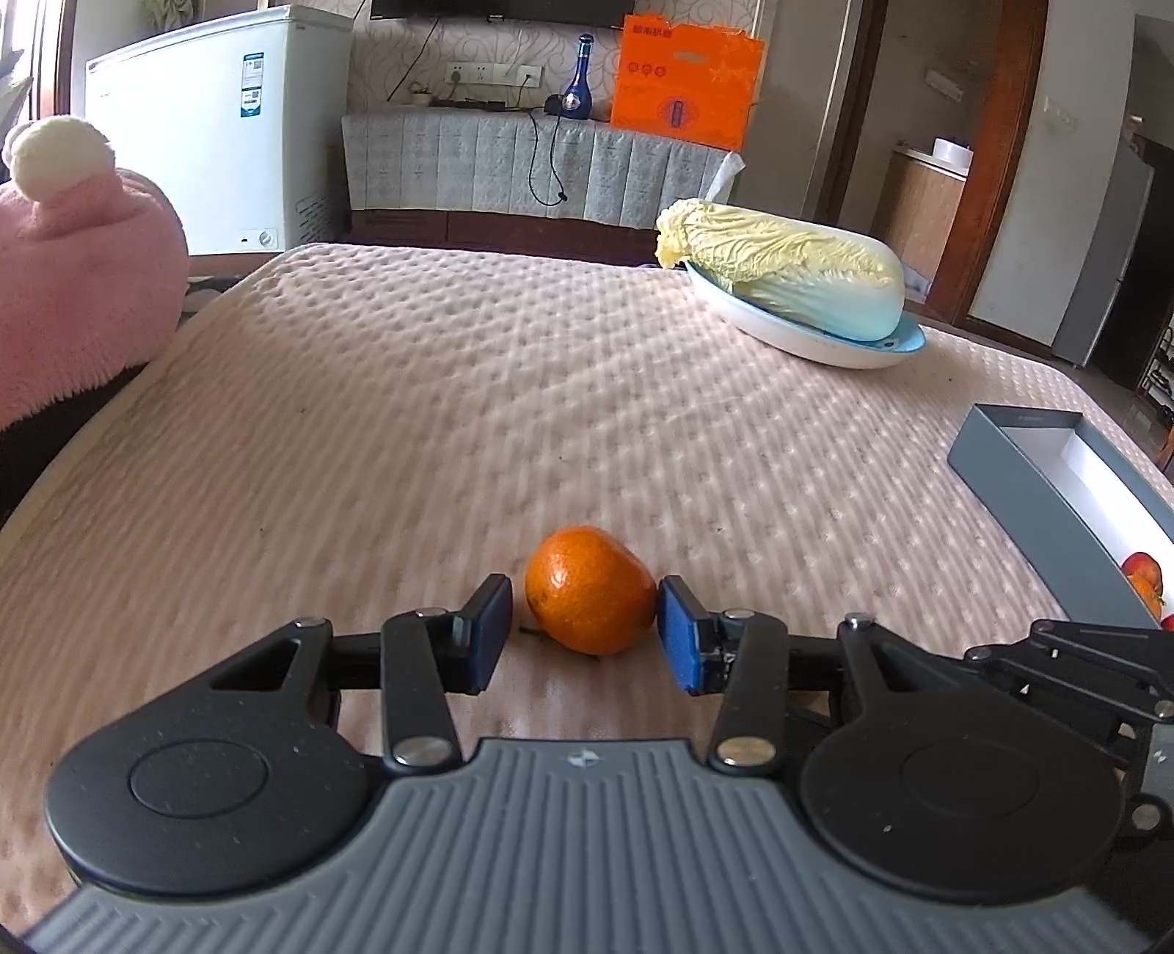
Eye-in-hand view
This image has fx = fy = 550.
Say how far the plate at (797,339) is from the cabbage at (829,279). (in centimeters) Around 6.9 cm, point to point.
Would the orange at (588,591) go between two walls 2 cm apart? nope
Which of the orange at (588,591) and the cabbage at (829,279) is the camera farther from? The farther one is the cabbage.
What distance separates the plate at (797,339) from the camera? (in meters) The plate at (797,339) sits about 0.331 m away.
